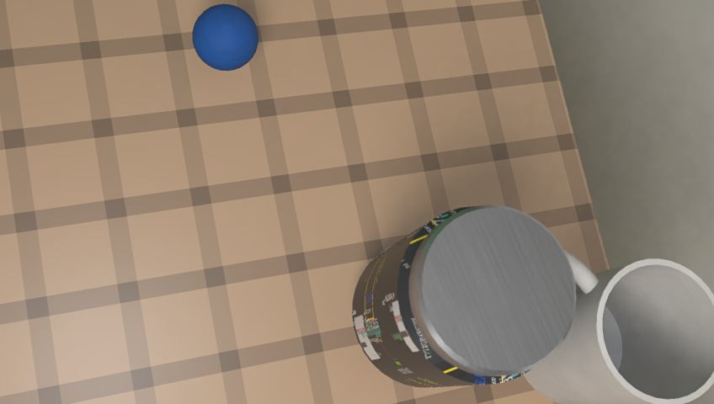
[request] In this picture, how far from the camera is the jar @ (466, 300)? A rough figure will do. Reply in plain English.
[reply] The camera is 370 millimeters from the jar @ (466, 300).
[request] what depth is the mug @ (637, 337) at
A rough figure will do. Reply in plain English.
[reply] It's roughly 489 millimeters from the lens.
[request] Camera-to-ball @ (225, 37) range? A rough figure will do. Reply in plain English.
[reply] The ball @ (225, 37) sits about 456 millimeters away.
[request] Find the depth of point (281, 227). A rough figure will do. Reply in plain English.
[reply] Point (281, 227) sits about 476 millimeters away.
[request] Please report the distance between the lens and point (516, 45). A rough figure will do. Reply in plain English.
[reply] 539 millimeters, roughly.
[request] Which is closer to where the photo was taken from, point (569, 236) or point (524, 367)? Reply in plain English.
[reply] Point (524, 367), I think.
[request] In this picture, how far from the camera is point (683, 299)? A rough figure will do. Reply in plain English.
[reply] Roughly 440 millimeters.
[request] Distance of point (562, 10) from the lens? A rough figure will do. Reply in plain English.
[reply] 841 millimeters or so.
